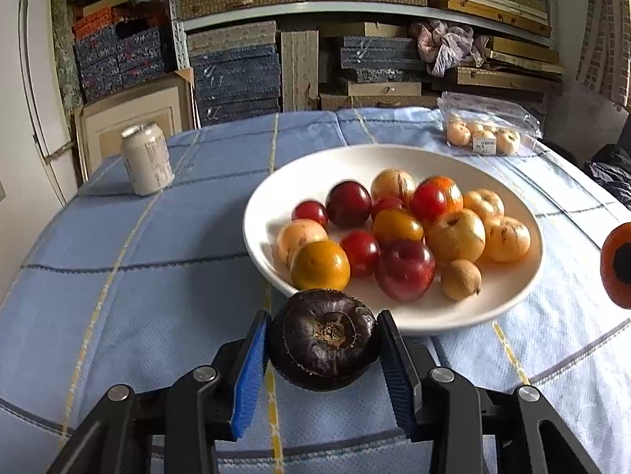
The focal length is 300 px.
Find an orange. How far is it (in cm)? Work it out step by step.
Location: (319, 264)
Endpoints: (291, 264), (349, 265)
Span in the image = sqrt((349 - 291)^2 + (265 - 264)^2) = 58 px
Actual span: about 3.4 cm
Distance from the camera = focal length * actual span / span in the image = 300 * 3.4 / 58 = 17.6 cm
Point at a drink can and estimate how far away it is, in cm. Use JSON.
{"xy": [143, 146], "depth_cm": 31.2}
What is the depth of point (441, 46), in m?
1.012
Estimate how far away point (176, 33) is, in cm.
93.2
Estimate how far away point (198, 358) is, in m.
0.174
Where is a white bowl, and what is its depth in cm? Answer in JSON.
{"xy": [308, 177], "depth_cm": 30.8}
